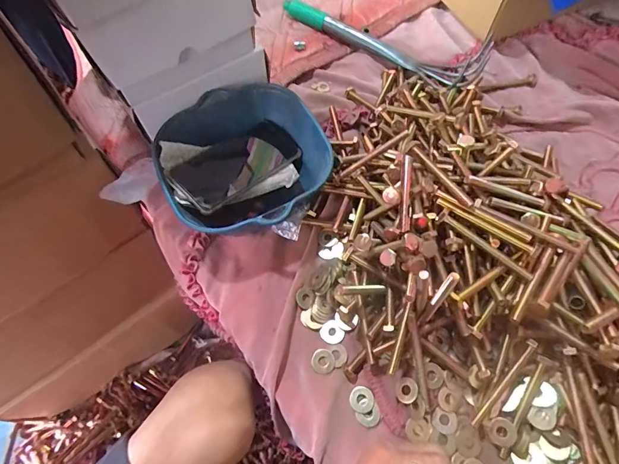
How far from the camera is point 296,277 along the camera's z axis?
0.43 meters

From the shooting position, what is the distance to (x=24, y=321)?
0.53 metres

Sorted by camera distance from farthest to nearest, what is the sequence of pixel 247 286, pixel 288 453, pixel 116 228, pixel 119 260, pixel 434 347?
pixel 288 453 > pixel 119 260 > pixel 116 228 > pixel 247 286 > pixel 434 347

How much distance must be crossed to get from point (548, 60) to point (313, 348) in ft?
1.90

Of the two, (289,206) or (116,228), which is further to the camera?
(116,228)

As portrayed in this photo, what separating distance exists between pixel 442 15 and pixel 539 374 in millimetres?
592

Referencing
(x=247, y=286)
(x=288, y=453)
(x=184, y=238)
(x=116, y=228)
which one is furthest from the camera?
(x=288, y=453)

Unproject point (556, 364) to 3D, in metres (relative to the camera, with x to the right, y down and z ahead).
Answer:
(0.250, 0.134, 0.379)

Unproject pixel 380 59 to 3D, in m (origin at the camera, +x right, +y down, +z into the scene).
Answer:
(0.114, -0.277, 0.601)

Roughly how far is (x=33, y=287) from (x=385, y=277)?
0.45 metres

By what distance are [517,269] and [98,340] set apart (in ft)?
2.23

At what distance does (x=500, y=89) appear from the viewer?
58.7 centimetres

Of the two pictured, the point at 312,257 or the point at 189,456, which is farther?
the point at 312,257

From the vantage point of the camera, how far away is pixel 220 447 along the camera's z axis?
0.36m

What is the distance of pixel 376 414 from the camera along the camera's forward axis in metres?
0.38

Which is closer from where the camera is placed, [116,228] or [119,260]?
[116,228]

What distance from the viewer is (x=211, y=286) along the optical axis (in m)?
0.45

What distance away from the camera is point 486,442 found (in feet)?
1.21

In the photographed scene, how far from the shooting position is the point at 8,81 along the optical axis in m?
0.30

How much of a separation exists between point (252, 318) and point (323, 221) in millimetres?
146

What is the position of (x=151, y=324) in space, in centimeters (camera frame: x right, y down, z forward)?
(-31.5, 18.4, 74.8)

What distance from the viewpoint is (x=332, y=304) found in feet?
1.39

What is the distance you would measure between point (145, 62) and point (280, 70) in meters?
0.24
